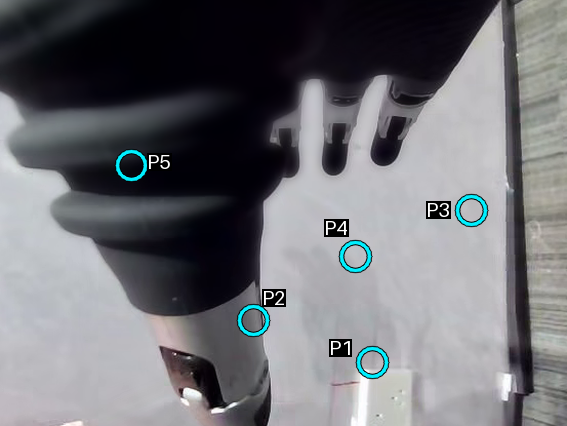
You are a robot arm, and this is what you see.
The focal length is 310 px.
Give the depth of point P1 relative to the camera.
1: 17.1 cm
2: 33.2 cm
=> 2
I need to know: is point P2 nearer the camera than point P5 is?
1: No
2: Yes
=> 1
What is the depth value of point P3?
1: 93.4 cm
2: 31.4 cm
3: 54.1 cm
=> 3
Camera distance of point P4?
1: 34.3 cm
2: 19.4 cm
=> 1
